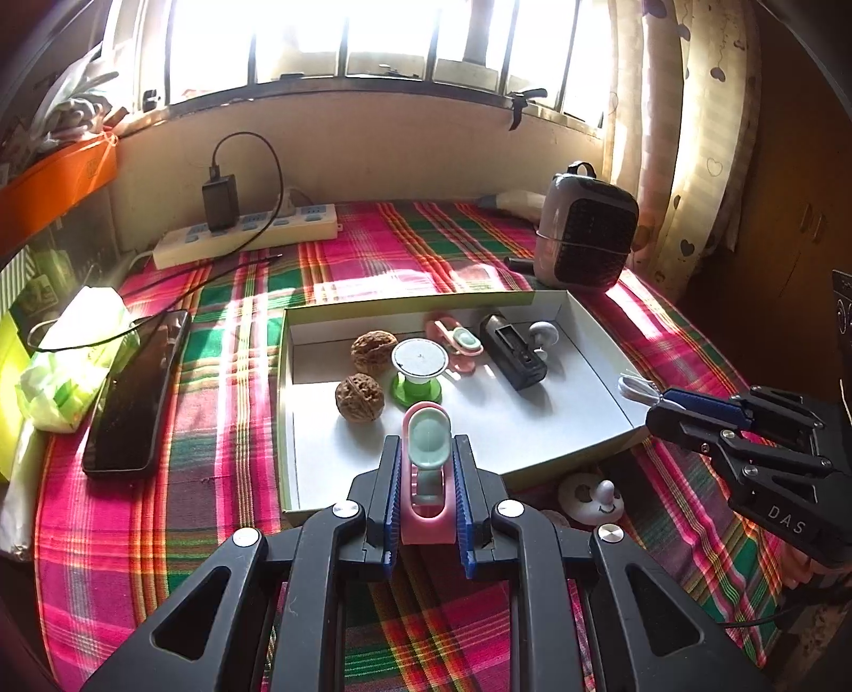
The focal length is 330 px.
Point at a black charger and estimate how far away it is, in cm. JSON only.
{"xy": [514, 351], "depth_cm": 23.2}
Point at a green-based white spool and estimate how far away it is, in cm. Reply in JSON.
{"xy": [418, 372], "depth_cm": 19.0}
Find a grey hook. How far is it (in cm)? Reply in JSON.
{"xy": [542, 335], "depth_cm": 25.4}
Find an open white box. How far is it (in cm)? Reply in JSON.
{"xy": [586, 340], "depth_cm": 26.1}
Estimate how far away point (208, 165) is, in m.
0.35
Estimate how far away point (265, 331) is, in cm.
24.7
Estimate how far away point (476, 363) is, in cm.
24.6
